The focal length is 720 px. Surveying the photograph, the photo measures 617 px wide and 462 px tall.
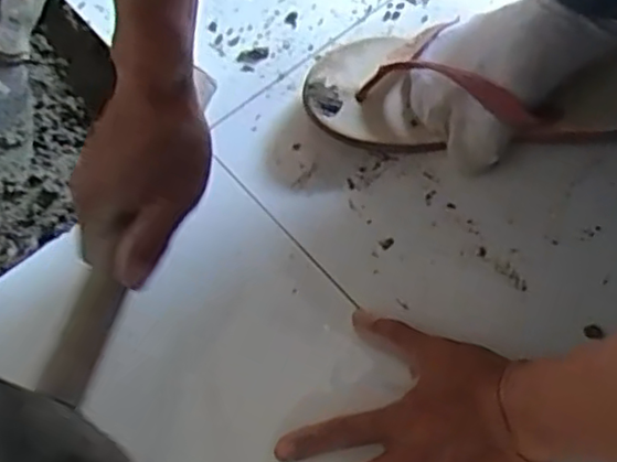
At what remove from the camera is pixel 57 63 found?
0.60 m

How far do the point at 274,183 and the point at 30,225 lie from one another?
0.19 meters

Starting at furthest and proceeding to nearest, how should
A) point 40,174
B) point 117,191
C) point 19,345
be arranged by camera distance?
point 40,174 → point 19,345 → point 117,191

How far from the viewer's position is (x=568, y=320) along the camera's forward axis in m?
0.46

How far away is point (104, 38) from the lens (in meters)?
0.59

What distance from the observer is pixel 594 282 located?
47.5 centimetres

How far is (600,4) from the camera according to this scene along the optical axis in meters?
0.48

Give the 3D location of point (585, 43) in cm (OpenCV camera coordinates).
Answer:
(19.3, -13.0, 50.1)

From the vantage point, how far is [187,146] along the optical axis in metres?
0.41

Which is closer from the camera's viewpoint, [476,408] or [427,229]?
[476,408]

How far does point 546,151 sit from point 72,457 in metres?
0.37

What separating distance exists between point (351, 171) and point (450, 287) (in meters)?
0.11

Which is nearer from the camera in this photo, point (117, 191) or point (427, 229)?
point (117, 191)

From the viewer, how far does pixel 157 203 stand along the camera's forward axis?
39.9cm

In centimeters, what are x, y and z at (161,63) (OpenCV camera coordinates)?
(-7.8, -8.9, 39.5)

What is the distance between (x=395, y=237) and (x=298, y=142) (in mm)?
103

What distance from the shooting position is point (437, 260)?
1.595 feet

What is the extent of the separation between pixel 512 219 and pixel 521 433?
17.4 centimetres

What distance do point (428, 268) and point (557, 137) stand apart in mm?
142

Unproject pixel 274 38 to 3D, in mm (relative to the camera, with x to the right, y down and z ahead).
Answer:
(-26, -151, 579)

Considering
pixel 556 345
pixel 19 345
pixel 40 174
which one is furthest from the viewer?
pixel 40 174

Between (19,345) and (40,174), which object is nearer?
(19,345)

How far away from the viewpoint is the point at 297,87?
0.56 metres
